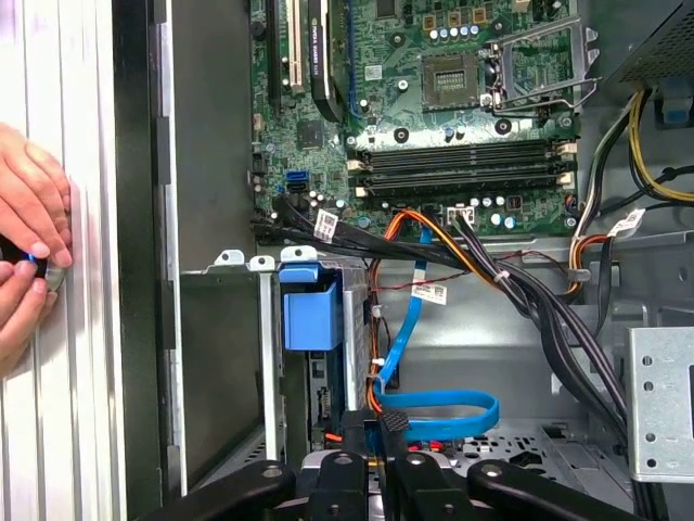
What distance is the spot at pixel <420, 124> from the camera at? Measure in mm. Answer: 328 millimetres
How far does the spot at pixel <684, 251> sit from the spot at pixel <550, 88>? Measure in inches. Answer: 6.3 inches
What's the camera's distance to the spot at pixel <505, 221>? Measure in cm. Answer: 30.9 centimetres
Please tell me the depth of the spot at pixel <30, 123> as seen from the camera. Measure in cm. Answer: 41.5 centimetres
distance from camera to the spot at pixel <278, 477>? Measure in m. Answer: 0.104 metres
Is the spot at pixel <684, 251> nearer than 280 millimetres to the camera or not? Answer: yes
